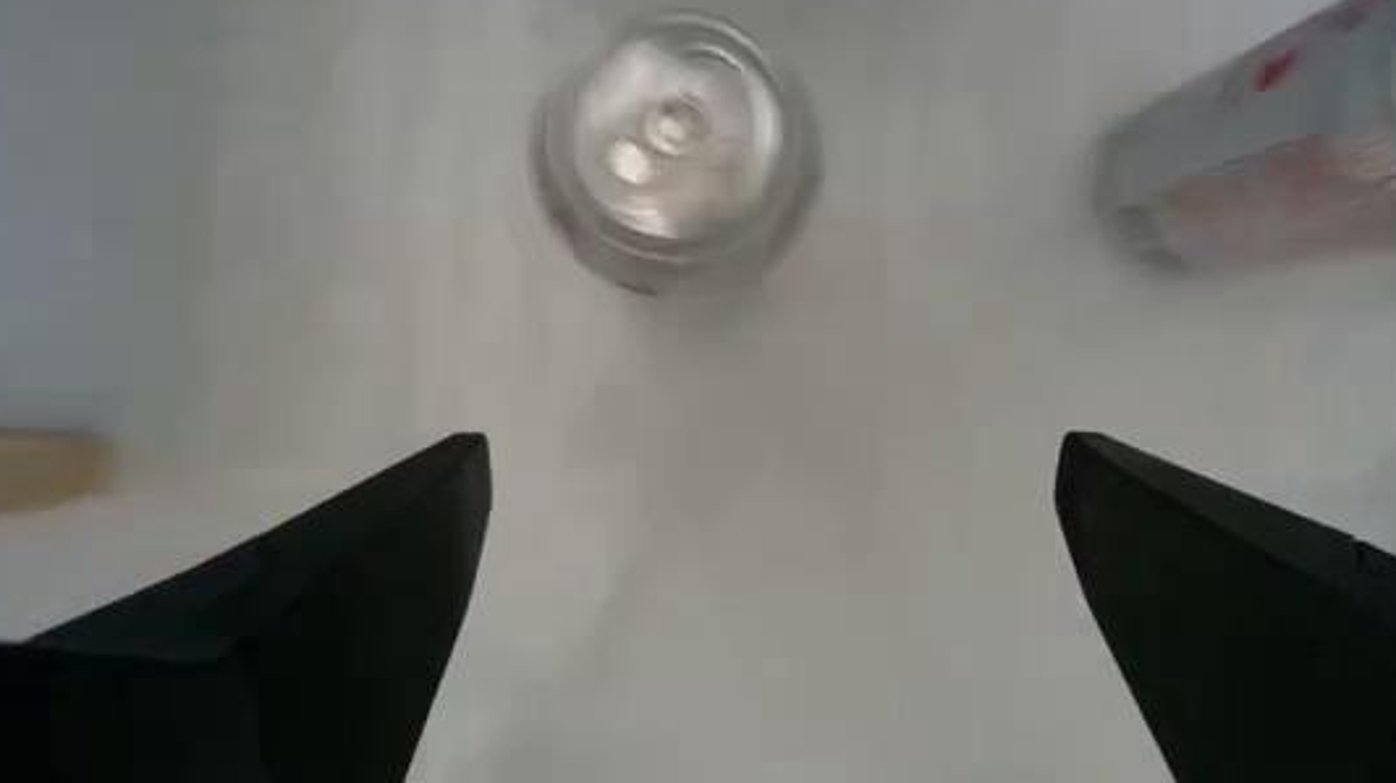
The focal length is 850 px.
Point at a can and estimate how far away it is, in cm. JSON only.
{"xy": [1334, 145], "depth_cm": 19.5}
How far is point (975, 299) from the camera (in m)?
0.300
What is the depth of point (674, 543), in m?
0.297
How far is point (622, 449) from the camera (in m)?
0.298
